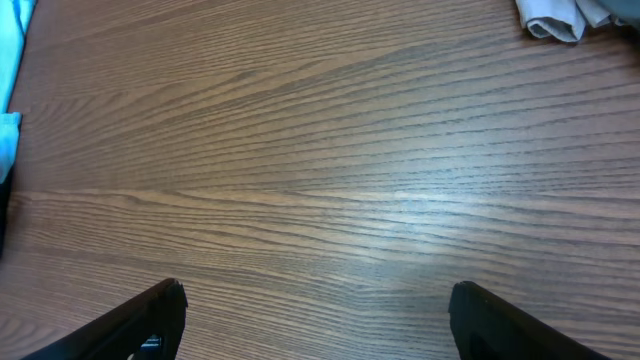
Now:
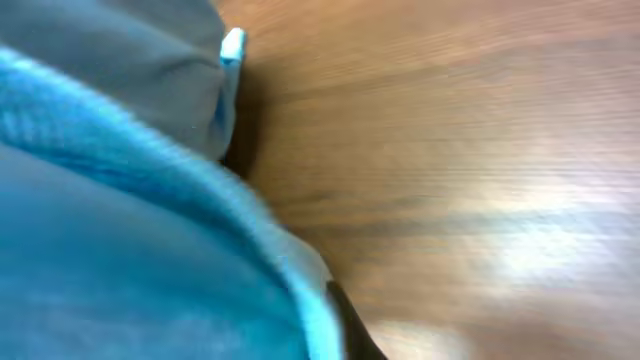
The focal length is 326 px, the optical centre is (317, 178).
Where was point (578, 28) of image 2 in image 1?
out of view
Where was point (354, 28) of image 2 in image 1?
out of view
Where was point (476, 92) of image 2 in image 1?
out of view
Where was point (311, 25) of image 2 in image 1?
out of view
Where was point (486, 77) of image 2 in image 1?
out of view
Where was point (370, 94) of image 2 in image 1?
out of view
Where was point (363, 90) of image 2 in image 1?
out of view
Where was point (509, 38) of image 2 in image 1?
out of view
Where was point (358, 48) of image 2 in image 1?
out of view
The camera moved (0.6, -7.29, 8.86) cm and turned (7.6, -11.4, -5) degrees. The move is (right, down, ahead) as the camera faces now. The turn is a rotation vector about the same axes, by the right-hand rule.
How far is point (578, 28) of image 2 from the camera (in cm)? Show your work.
Match in image 1: out of view, so can't triangulate
Depth by eye ≈ 18.7 cm
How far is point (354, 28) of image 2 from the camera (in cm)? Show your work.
Match in image 1: out of view, so can't triangulate
Depth by eye ≈ 28.2 cm
